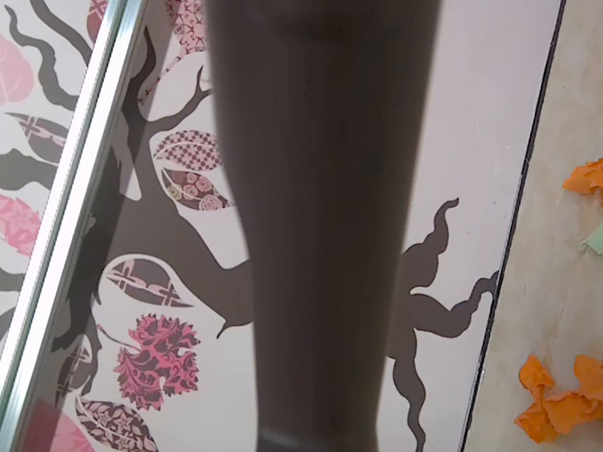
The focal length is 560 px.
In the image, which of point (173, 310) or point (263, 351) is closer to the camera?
point (263, 351)

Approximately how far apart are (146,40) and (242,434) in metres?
0.373

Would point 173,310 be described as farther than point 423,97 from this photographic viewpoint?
Yes

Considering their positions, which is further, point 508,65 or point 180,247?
point 508,65

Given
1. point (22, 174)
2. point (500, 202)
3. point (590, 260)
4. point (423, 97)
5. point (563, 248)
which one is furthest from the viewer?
point (500, 202)

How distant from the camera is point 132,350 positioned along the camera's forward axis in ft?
1.739

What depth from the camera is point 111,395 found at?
0.523 meters

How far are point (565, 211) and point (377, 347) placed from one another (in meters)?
0.472

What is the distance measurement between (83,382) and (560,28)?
573mm

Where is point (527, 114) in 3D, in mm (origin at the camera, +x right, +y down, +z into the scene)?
(250, -114, 612)

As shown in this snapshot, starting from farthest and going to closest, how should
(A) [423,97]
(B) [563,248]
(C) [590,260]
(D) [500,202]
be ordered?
(D) [500,202] → (B) [563,248] → (C) [590,260] → (A) [423,97]

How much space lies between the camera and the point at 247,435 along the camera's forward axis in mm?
545

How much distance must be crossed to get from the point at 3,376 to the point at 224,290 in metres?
0.205

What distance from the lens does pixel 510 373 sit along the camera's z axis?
0.487m

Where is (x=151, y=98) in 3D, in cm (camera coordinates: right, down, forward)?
(-14.6, -11.5, 55.0)

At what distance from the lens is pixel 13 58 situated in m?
0.522

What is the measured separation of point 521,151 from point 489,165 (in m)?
0.039

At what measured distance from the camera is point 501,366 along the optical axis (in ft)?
1.656

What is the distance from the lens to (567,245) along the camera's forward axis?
46.1 cm

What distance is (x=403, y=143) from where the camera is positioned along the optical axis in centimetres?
5.1

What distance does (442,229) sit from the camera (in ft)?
1.951

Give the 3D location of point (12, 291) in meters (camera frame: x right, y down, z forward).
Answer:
(-0.260, 0.056, 0.506)

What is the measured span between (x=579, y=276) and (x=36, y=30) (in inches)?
20.42
